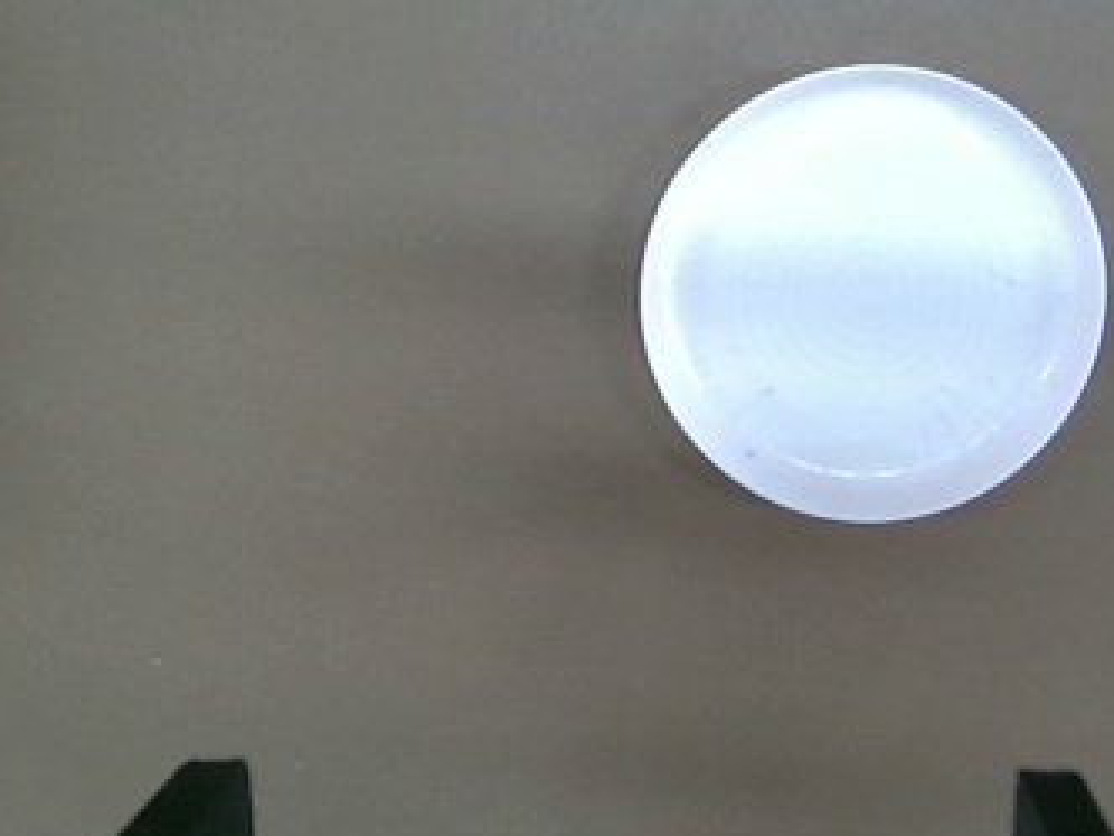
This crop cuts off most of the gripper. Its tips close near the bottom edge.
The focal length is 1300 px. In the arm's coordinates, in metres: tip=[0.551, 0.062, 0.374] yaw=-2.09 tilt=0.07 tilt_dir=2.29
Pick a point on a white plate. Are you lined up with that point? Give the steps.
White plate: pixel (877, 253)
Spot straight below the gripper: (718, 307)
Error right in the picture ≈ 0.064 m
Error up in the picture ≈ 0.021 m
Picture right, in the arm's axes = (cos(yaw), sin(yaw)) = (cos(-2.09), sin(-2.09)) = (-0.496, -0.868)
Picture up, in the arm's axes = (-sin(yaw), cos(yaw)) = (0.868, -0.496)
Move = error right * picture right + error up * picture up = 0.064 * (-0.496, -0.868) + 0.021 * (0.868, -0.496) = (-0.014, -0.066) m
Target = tip + move = (0.551, 0.062) + (-0.014, -0.066) = (0.537, -0.004) m
Distance to move = sqrt((-0.014)^2 + (-0.066)^2) = 0.067 m
Lined up (within 0.02 m)? 0.067 >= 0.02, so no
